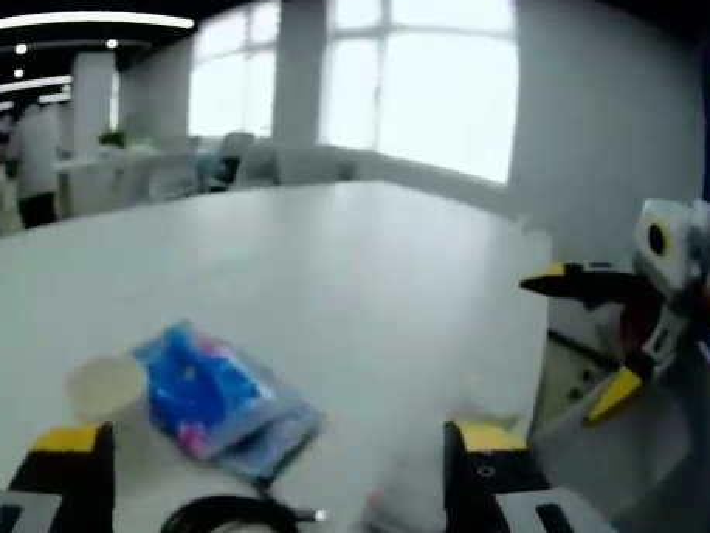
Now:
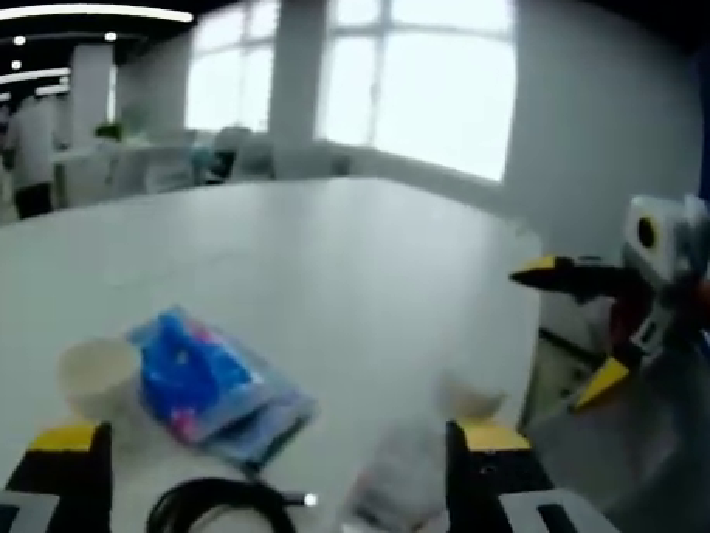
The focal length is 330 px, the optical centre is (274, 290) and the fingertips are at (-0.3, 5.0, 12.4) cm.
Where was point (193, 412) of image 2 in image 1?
[201, 427]
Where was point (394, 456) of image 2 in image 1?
[405, 471]
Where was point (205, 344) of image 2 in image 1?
[212, 359]
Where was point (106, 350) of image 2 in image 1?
[113, 368]
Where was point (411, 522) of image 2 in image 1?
out of view
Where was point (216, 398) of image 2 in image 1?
[223, 414]
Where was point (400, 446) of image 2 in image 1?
[411, 461]
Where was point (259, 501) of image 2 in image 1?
[270, 517]
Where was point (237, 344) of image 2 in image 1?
[246, 358]
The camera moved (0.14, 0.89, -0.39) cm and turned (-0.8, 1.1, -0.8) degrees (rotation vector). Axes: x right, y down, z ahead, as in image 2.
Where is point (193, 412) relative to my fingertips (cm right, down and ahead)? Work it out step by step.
In image 1: (201, 427)
Lens distortion: too large to triangulate
Depth by eye ≈ 26.4 cm
Right of the camera ≈ -7.0 cm
Down from the camera ≈ 10.5 cm
Offset = (right, down, depth) - fingertips = (-7.0, 10.5, 26.4) - (-0.3, 5.0, 12.4) = (-6.7, 5.5, 14.0) cm
If I closed now, would that point be between the fingertips? no
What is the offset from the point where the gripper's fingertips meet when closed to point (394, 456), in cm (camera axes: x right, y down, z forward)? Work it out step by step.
In image 1: (405, 471)
Lens distortion: too large to triangulate
Depth by eye ≈ 13.6 cm
Right of the camera ≈ 5.7 cm
Down from the camera ≈ 7.9 cm
Offset = (right, down, depth) - fingertips = (5.7, 7.9, 13.6) - (-0.3, 5.0, 12.4) = (6.0, 2.9, 1.2) cm
If I closed now, would that point be between the fingertips? no
